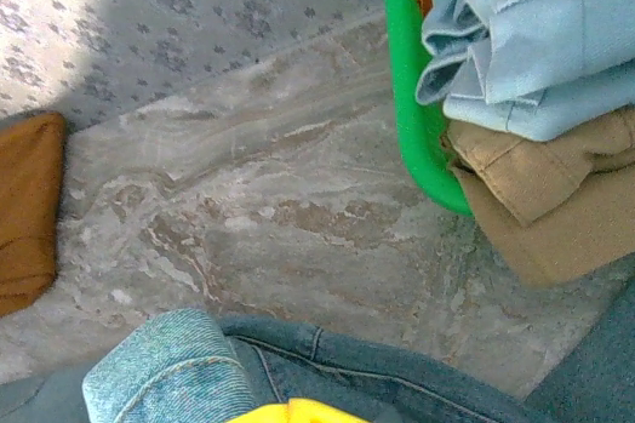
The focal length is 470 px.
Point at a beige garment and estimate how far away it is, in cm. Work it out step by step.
Location: (567, 204)
Edge pixels: (558, 137), (570, 279)
Size in the image = sqrt((570 - 558)**2 + (279 - 137)**2) = 143 px
Real size ~ 7.5 cm
Depth = focal length * real size / size in the image = 470 * 7.5 / 143 = 24.7 cm
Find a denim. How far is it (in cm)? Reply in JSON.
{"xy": [543, 43], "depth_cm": 20.3}
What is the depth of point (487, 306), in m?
0.341
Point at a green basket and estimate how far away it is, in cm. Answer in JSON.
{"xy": [419, 124], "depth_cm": 30.7}
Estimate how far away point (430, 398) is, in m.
0.284
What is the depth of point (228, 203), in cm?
48.4
